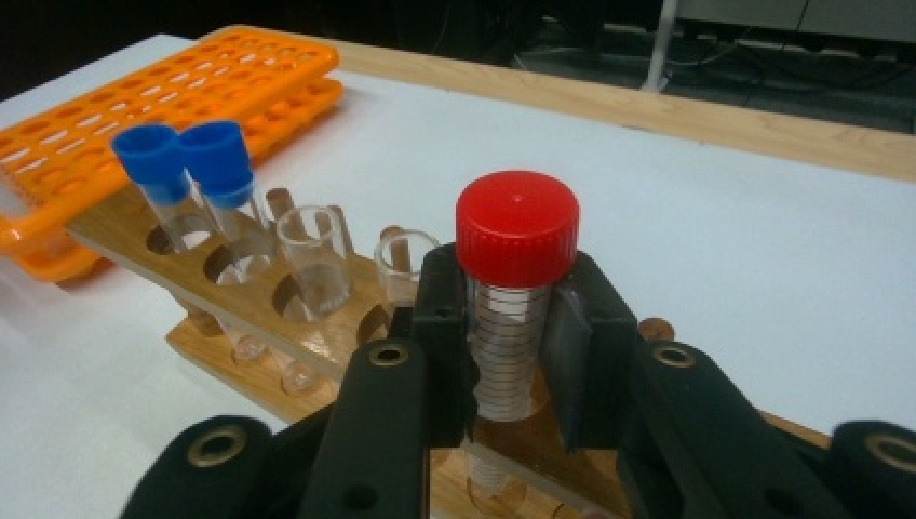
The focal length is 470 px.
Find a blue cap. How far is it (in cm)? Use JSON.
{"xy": [143, 145], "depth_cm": 13.1}
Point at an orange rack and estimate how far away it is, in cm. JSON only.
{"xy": [247, 78], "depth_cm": 32.9}
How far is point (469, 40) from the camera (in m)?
1.53
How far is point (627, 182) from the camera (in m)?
0.29
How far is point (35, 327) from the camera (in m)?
0.24
